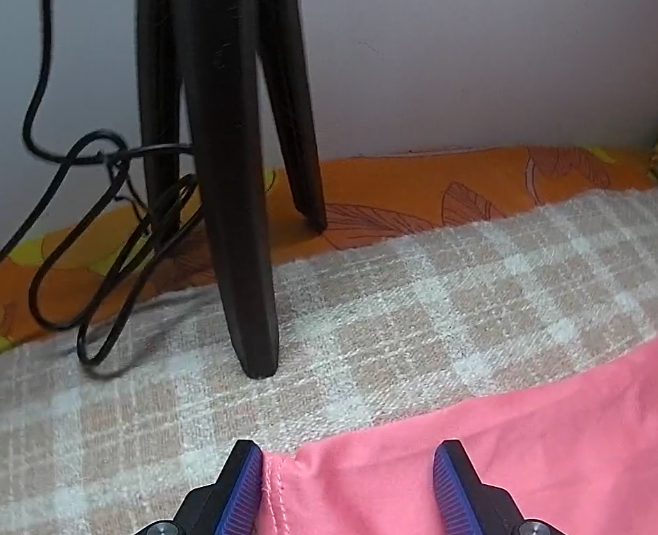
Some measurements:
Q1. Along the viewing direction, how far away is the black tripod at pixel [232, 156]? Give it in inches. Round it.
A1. 4 inches

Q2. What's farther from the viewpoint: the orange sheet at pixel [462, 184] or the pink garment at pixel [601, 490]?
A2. the orange sheet

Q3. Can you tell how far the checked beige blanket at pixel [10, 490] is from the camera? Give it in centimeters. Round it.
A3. 10 centimeters

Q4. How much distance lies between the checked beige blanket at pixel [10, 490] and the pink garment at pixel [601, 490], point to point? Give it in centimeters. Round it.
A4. 20 centimeters

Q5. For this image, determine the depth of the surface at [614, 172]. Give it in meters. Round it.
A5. 0.28 meters

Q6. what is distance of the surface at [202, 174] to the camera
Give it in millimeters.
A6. 101 millimeters

